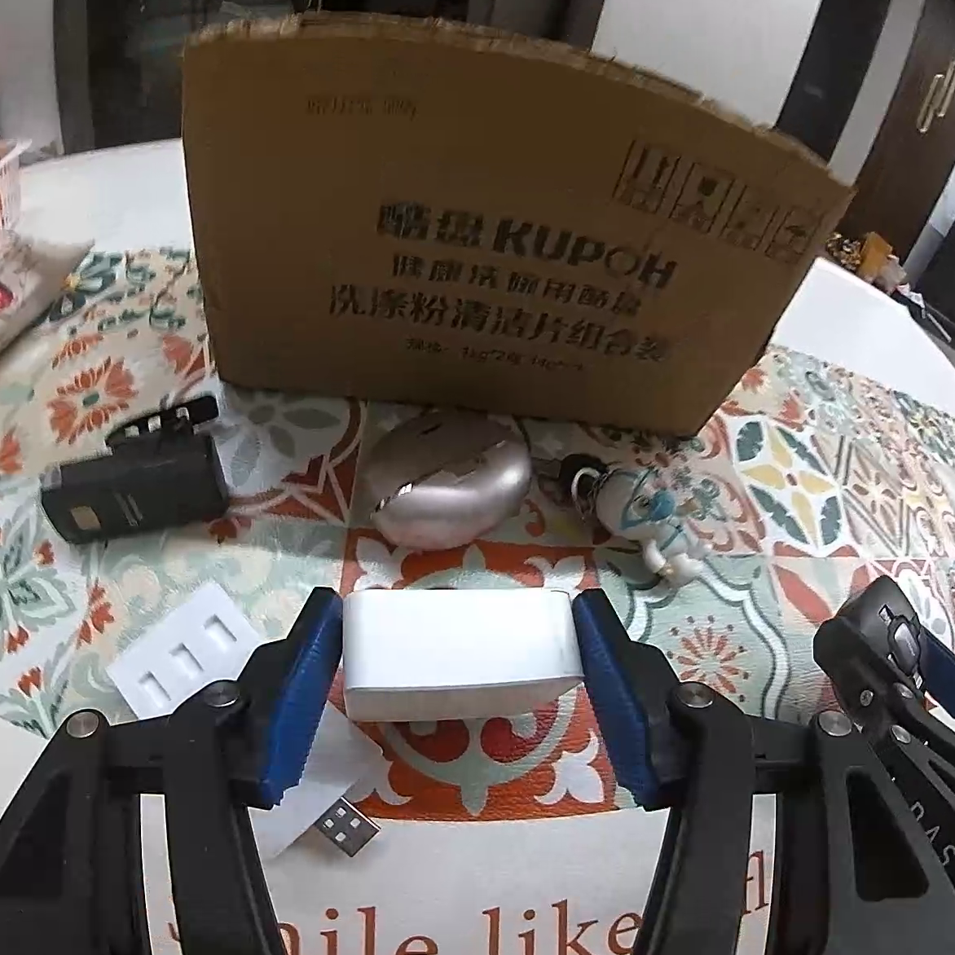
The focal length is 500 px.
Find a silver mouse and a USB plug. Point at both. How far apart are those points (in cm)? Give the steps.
Silver mouse: at (450, 480), depth ≈ 16.1 cm
USB plug: at (344, 822), depth ≈ 10.5 cm
Gap in the image plane ≈ 9.3 cm
Depth gap = 16.1 - 10.5 = 5.6 cm
Distance = sqrt(gap in the image plane^2 + depth gap^2) = sqrt(9.3^2 + 5.6^2) = 10.9 cm
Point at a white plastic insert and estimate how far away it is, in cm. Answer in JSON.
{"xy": [182, 644], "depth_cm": 12.5}
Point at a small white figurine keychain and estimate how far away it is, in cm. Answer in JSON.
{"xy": [659, 522], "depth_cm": 17.3}
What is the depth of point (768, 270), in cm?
14.8
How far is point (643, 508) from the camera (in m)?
0.173
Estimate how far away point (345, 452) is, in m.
0.197
